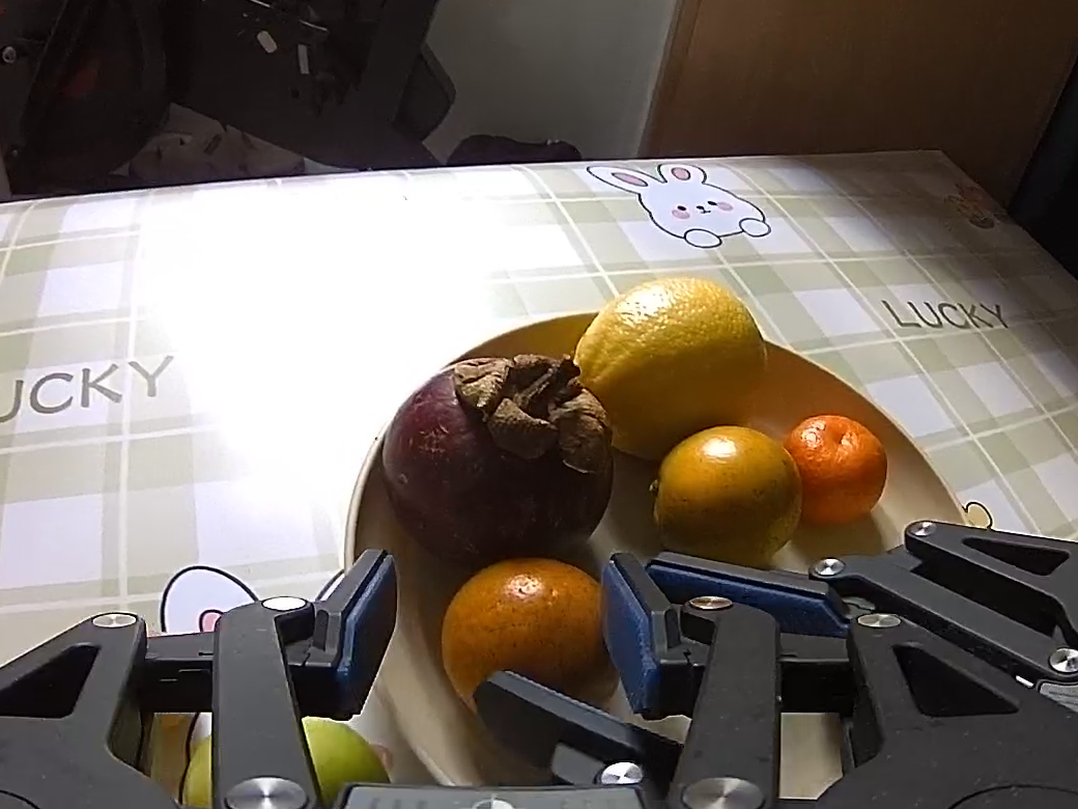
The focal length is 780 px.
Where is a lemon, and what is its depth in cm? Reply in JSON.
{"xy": [670, 360], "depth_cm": 22.3}
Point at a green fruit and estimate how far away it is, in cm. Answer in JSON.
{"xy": [345, 760], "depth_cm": 14.1}
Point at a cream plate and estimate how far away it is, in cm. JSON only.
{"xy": [913, 490], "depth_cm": 23.8}
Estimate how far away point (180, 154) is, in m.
1.105
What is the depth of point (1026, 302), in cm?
38.0
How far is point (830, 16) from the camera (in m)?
0.480
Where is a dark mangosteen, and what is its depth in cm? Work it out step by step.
Position in the image: (494, 471)
Edge pixels: (387, 483), (612, 431)
Size in the image = √((612 − 387)² + (483 − 431)²) = 231 px
Actual size ≈ 5.8 cm
Distance = focal length × actual size / size in the image = 780 × 5.8 / 231 = 19.6 cm
